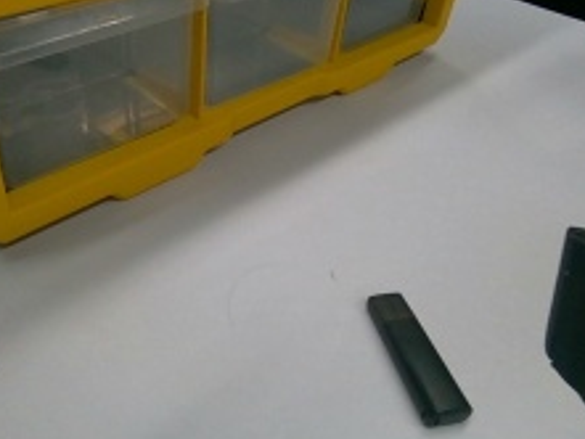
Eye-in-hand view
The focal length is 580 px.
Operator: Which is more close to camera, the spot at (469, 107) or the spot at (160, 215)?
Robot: spot at (160, 215)
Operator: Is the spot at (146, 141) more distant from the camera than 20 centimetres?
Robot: yep
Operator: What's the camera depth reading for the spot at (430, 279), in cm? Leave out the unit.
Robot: 28.7
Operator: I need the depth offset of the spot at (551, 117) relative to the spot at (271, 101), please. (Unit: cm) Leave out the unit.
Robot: 7.5
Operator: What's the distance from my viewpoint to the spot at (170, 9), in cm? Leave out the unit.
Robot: 25.3
